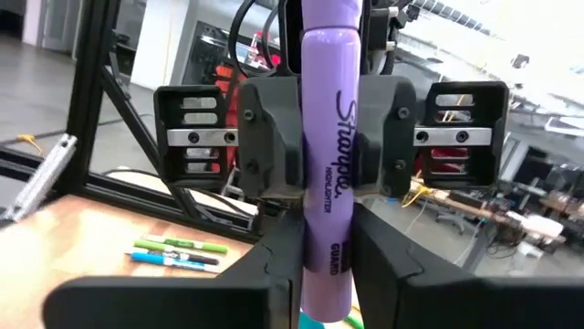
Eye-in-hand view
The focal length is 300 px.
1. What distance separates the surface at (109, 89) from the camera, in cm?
48 centimetres
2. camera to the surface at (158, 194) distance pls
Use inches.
23 inches
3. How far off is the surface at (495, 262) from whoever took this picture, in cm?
345 centimetres
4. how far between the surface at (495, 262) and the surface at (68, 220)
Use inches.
165 inches
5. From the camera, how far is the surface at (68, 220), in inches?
18 inches
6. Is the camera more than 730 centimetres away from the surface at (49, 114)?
no
